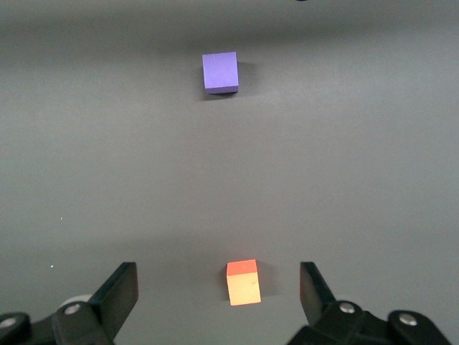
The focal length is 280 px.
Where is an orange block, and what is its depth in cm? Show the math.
Location: (244, 282)
Opposite edges: (240, 261), (245, 304)
Size in the image = √((245 − 240)² + (304 − 261)²) = 43 px
Actual size ≈ 8.3 cm
Depth = focal length × actual size ÷ size in the image = 280 × 8.3 ÷ 43 = 54.0 cm
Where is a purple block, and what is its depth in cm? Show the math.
Location: (220, 72)
Opposite edges: (219, 53), (222, 93)
Size in the image = √((222 − 219)² + (93 − 53)²) = 40 px
Actual size ≈ 7.1 cm
Depth = focal length × actual size ÷ size in the image = 280 × 7.1 ÷ 40 = 49.7 cm
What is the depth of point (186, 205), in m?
0.587
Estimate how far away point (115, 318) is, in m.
0.127
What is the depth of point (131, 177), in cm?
58.2
